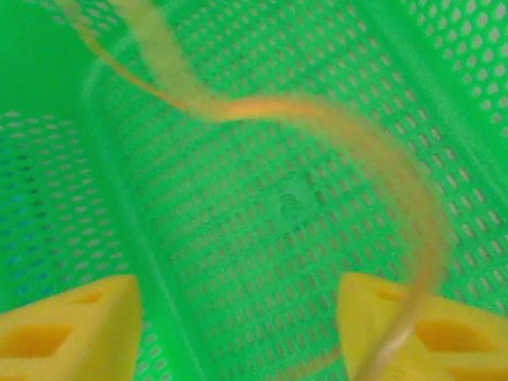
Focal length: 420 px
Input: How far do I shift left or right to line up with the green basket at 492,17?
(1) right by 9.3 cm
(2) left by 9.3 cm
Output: 1
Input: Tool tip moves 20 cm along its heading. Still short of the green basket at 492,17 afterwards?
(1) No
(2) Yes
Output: 1
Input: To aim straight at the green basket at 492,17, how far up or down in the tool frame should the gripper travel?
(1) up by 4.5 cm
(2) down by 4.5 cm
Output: 1
